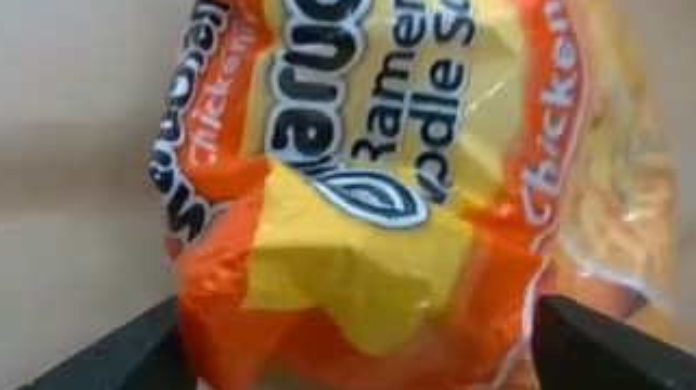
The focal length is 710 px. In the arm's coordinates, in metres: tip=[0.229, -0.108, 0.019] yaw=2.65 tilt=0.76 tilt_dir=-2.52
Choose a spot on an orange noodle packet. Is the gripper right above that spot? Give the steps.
Orange noodle packet: at (413, 170)
Where the gripper would land: (370, 324)
Offset right in the image ≈ 0.001 m
Offset up in the image ≈ 0.021 m
Image right, in the arm's axes = (cos(yaw), sin(yaw)) = (cos(2.65), sin(2.65)) = (-0.882, 0.472)
Image up, in the arm's axes = (-sin(yaw), cos(yaw)) = (-0.472, -0.882)
Move = offset right * image right + offset up * image up = 0.001 * (-0.882, 0.472) + 0.021 * (-0.472, -0.882) = (-0.011, -0.018) m
Target = tip + move = (0.229, -0.108) + (-0.011, -0.018) = (0.218, -0.126) m
Length of the move = sqrt((-0.011)^2 + (-0.018)^2) = 0.021 m
Lined up (within 0.02 m)? 0.021 >= 0.02, so no
